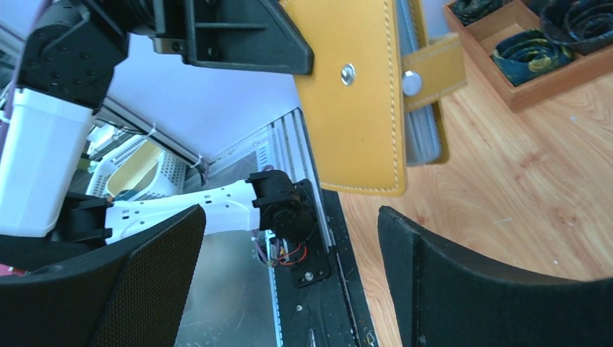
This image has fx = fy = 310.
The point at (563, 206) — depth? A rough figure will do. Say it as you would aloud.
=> thirty-eight centimetres
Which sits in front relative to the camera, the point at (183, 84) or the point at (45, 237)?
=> the point at (45, 237)
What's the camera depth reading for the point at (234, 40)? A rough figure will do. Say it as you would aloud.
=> nineteen centimetres
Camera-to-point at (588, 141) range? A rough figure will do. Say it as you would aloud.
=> forty centimetres
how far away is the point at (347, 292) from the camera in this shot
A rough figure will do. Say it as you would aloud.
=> forty-seven centimetres
